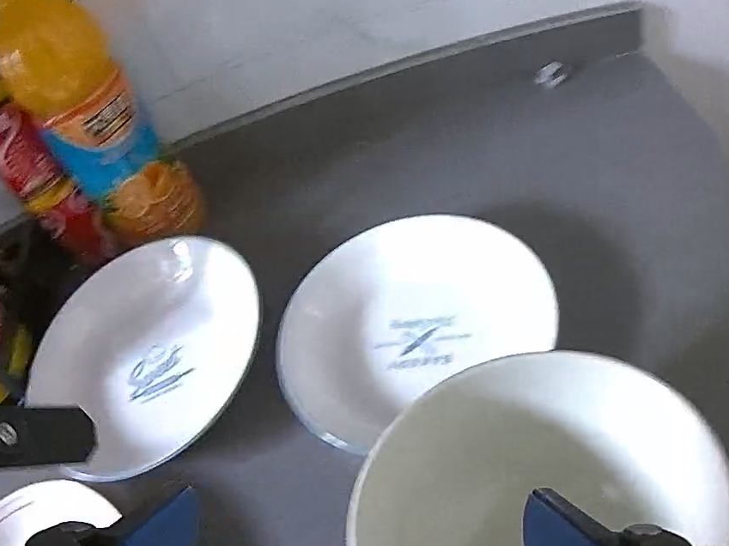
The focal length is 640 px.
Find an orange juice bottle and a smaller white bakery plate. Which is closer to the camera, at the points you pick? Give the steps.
Orange juice bottle: pixel (56, 63), depth: about 37.4 cm
Smaller white bakery plate: pixel (418, 299), depth: about 42.3 cm
Depths: 37.4 < 42.3
Closer to the camera: orange juice bottle
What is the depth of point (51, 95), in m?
0.389
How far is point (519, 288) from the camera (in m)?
0.389
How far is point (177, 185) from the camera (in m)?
0.495
